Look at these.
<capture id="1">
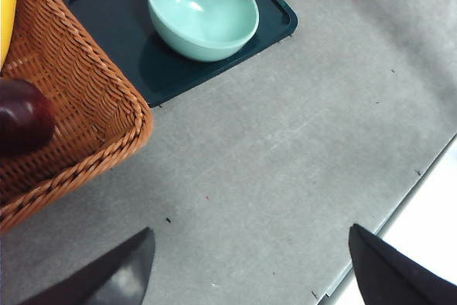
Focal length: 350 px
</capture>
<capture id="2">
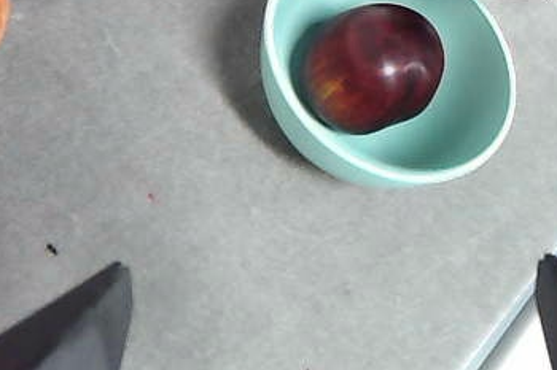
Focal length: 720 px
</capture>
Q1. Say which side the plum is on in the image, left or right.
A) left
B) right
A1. B

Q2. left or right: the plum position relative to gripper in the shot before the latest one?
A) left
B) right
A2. A

